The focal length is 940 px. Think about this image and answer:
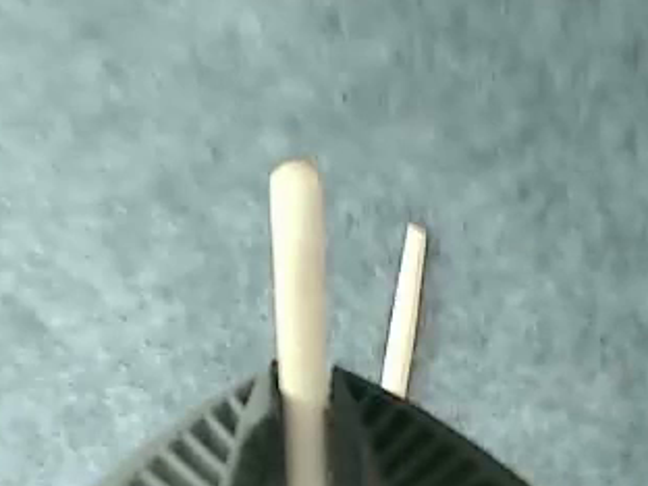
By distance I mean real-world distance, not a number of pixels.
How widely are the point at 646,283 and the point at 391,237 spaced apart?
0.183ft

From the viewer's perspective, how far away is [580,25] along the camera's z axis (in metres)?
0.196

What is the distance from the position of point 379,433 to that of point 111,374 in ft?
0.413

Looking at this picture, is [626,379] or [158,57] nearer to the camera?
[626,379]

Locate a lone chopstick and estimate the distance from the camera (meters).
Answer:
(401, 310), 0.209 meters

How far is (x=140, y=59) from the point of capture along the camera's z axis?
0.725 feet

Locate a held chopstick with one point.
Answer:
(302,281)

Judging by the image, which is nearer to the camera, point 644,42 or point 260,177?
point 644,42

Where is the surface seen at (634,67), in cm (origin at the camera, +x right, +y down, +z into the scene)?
(6.5, -3.7, 19.4)

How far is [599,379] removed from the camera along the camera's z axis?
20.1 centimetres

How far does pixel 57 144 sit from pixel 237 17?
0.054 meters

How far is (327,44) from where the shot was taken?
21.0 centimetres

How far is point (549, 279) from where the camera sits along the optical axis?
0.662 feet

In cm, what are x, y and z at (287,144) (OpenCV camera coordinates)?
(-0.8, -2.2, 21.4)

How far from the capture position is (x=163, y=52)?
0.720ft

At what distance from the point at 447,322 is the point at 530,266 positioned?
0.022 metres

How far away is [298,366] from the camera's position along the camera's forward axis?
124mm

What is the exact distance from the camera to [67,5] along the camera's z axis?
22.5 cm
